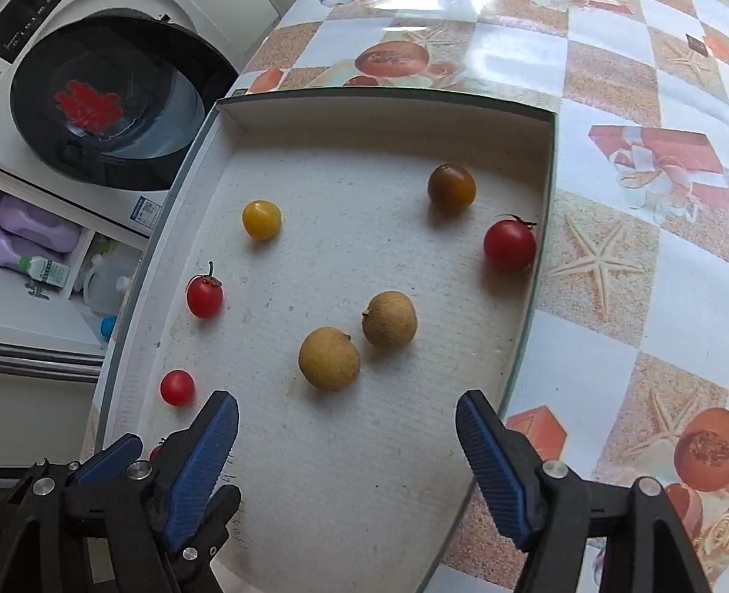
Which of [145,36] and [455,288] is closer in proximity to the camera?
[455,288]

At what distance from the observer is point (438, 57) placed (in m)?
0.199

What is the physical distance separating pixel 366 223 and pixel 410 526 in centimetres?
15.0

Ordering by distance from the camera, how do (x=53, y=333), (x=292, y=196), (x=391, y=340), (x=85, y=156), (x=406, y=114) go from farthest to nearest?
(x=85, y=156), (x=53, y=333), (x=292, y=196), (x=406, y=114), (x=391, y=340)

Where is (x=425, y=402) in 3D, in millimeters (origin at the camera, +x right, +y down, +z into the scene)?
(27, 47, 154)

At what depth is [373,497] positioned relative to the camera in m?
0.150

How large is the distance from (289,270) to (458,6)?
240mm

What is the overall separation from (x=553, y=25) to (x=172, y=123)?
0.778 m

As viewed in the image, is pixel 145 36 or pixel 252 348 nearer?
pixel 252 348

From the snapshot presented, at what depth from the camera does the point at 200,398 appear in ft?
0.629

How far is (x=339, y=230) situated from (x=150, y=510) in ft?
0.512

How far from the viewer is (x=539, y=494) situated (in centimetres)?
6.6

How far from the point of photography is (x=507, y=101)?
0.141 metres

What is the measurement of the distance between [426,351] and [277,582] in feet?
0.507

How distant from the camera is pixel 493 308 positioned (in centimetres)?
15.4

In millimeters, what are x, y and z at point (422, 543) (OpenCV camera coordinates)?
(28, 114, 138)

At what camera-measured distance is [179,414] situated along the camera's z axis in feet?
0.640

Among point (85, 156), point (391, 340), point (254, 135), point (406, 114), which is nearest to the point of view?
point (391, 340)

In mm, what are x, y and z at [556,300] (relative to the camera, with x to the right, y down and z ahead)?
(87, 2, 148)

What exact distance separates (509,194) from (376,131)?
84 mm

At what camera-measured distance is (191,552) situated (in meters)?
0.112

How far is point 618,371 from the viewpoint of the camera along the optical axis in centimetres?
13.1
